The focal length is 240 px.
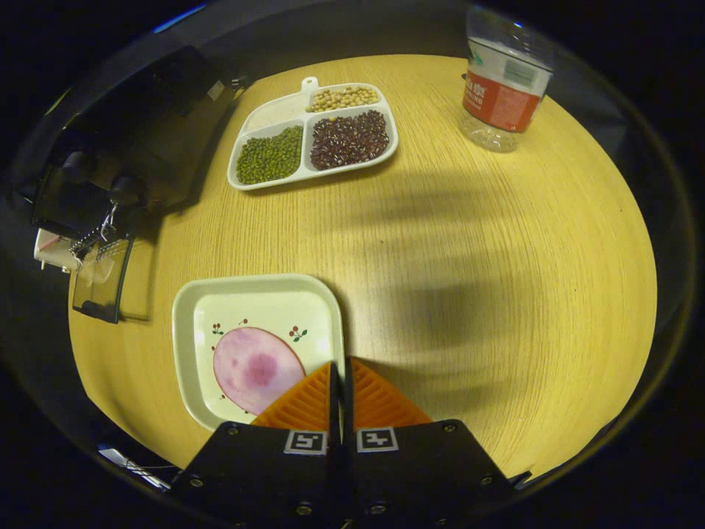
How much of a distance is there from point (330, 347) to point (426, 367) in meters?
0.062

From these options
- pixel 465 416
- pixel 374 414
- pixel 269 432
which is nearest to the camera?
pixel 269 432

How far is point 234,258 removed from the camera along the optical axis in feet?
0.553

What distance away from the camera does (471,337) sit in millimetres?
125

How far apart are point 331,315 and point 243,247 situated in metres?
0.093

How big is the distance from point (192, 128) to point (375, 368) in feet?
1.029

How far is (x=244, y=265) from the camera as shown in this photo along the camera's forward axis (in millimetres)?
165

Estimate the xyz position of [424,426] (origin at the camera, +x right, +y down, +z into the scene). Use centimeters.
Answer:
(2.8, 6.7, 6.4)

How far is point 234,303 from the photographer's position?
15.9 cm

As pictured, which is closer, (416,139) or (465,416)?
(465,416)

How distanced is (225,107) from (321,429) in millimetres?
396

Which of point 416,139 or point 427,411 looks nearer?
point 427,411

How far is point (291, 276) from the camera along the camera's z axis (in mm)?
143

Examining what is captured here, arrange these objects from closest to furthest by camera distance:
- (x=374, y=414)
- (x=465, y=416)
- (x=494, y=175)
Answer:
(x=374, y=414), (x=465, y=416), (x=494, y=175)

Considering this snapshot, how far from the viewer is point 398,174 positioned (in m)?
0.161

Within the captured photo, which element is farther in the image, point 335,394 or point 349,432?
point 335,394

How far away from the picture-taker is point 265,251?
164 millimetres

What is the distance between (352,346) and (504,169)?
193mm

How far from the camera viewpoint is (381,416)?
0.263 ft

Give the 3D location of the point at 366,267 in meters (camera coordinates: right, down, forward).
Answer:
(0.009, 0.002, 0.148)

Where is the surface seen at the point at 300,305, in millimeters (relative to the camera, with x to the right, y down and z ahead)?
(-34, 30, 149)

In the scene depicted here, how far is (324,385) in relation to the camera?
4.28 inches

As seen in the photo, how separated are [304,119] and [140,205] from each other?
7.74 inches
